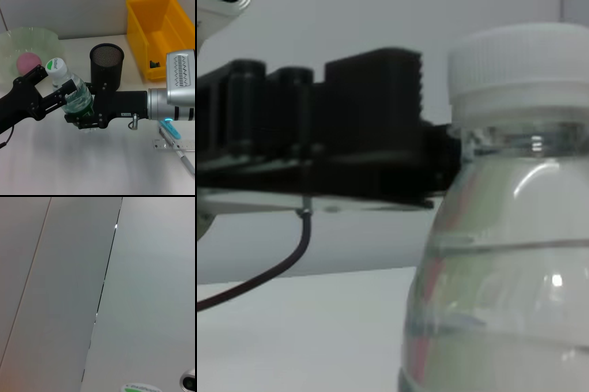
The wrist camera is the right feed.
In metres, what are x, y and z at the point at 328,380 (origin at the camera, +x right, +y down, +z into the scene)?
(-0.043, 0.120, 0.545)

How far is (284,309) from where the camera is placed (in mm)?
665

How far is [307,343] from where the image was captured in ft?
1.968

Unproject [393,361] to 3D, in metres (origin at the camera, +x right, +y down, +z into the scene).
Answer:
(0.000, 0.113, 0.577)

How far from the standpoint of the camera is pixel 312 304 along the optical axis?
0.677 meters

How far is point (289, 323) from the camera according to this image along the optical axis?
0.636 metres

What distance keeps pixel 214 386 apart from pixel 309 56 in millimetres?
325

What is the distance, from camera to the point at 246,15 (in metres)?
0.712

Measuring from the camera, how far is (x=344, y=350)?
592 mm

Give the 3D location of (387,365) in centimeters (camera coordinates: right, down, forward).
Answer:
(-0.5, 11.5, 57.2)

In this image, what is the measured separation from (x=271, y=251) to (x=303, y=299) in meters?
0.096

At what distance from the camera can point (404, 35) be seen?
0.763 metres

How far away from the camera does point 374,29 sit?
75.2cm

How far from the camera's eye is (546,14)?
0.807 meters

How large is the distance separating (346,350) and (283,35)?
293 mm
